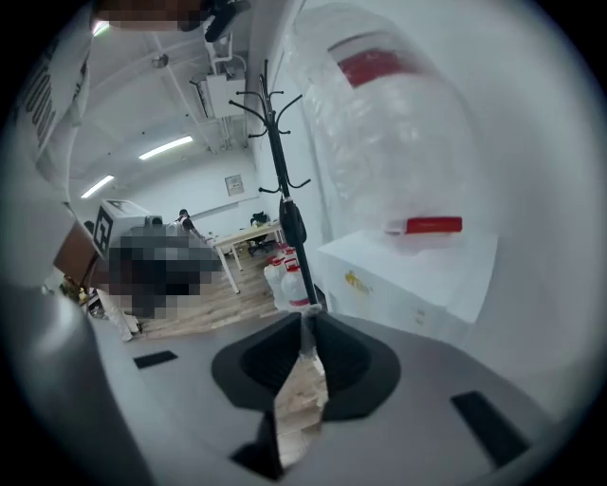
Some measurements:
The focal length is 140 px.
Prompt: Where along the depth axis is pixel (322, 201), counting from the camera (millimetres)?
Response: 858 millimetres

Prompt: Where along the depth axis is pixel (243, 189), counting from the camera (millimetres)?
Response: 3825 millimetres

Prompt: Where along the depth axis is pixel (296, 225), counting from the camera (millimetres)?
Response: 774 millimetres

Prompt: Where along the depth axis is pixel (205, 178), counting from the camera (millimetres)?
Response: 3416 millimetres

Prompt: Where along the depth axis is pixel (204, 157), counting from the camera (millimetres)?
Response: 3269 millimetres

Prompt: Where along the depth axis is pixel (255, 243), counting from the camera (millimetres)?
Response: 3683 millimetres

